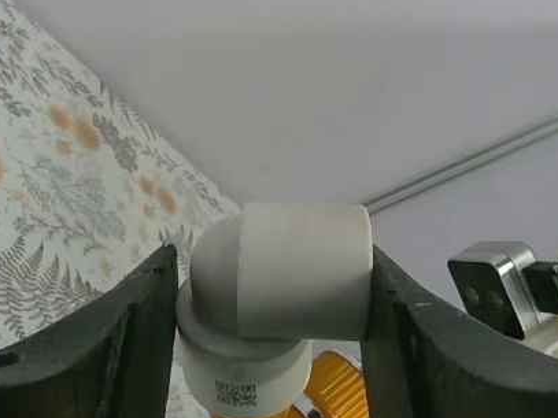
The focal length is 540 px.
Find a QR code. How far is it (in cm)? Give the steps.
Position in the image: (229, 394)
Endpoints: (217, 393), (255, 393)
Size in pixels = 255 − 217 = 38 px
Physical size ≈ 1.0 cm
Distance from the camera = focal length × physical size / size in pixels = 540 × 1.0 / 38 = 14.2 cm
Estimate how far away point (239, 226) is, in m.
0.129
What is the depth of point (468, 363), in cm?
7.4
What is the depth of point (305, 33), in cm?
70.3
